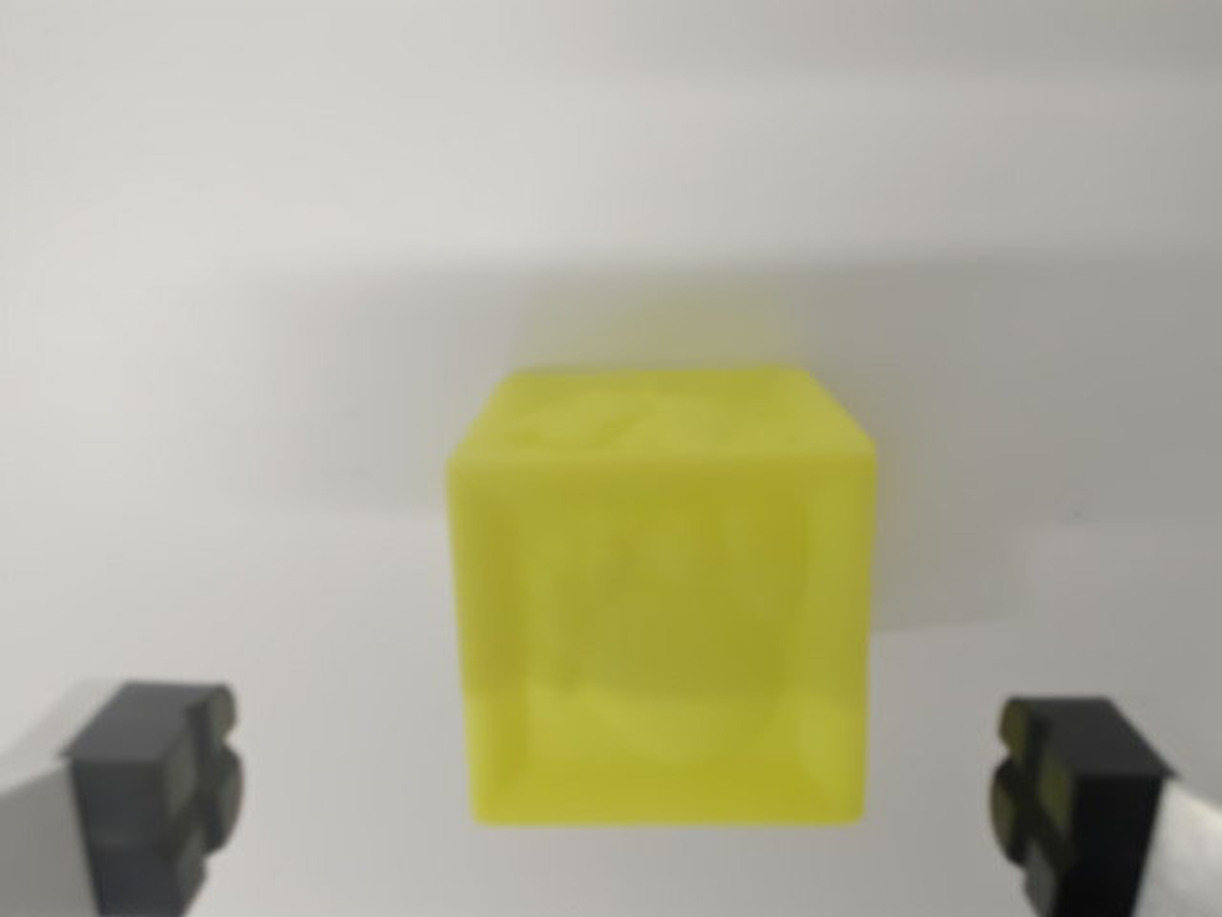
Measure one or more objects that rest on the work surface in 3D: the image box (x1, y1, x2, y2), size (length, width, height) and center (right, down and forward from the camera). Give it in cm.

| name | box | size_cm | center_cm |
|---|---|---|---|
| yellow cube | [449, 367, 874, 823] | [5.6, 5.4, 5.3] | [0.8, 1.8, 15.3] |

